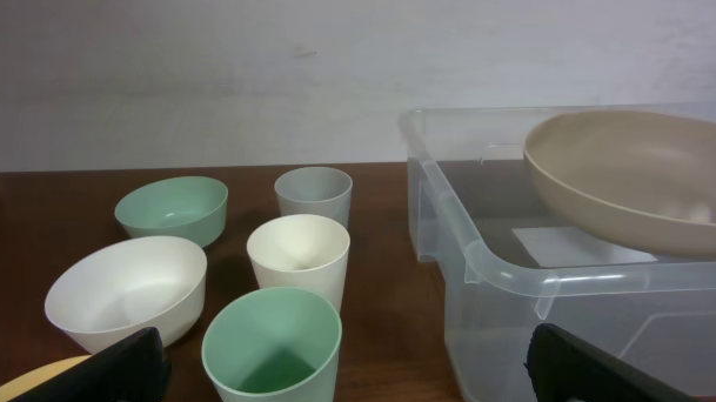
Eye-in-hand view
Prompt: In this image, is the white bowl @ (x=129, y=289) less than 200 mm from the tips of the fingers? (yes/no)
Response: no

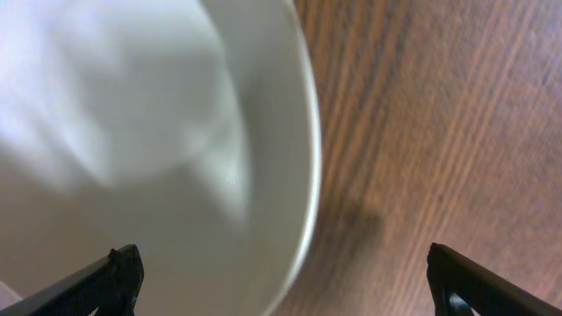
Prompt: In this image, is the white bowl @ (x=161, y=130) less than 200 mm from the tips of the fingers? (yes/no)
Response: yes

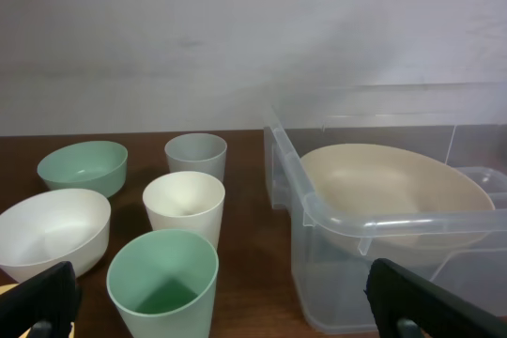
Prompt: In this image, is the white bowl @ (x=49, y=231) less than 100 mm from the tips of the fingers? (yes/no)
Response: no

